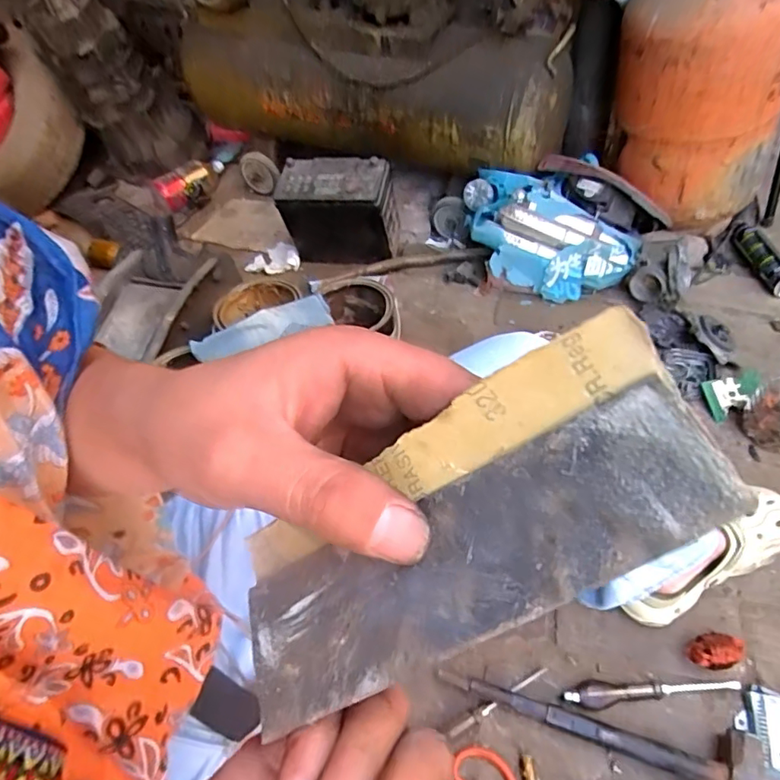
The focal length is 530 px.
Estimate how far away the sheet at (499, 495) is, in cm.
14.1
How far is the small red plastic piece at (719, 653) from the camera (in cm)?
65.3
